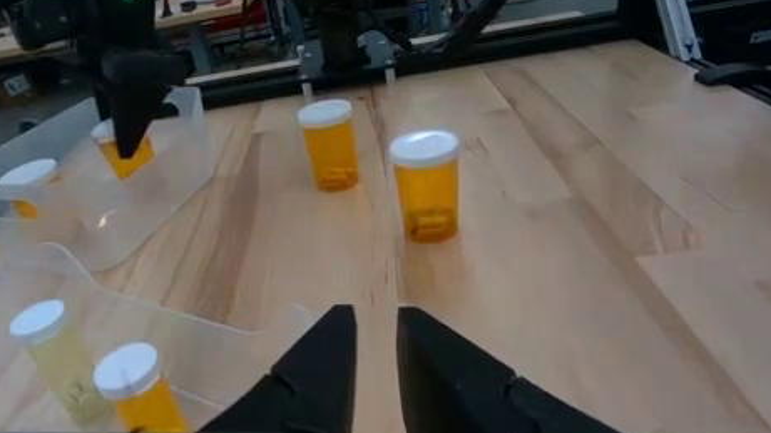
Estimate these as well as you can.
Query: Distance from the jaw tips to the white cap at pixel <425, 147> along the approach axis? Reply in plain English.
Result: The axial distance from the jaws to the white cap at pixel <425, 147> is 25.7 centimeters.
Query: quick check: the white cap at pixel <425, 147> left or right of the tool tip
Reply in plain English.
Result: Relative to my fingers, the white cap at pixel <425, 147> is on my right.
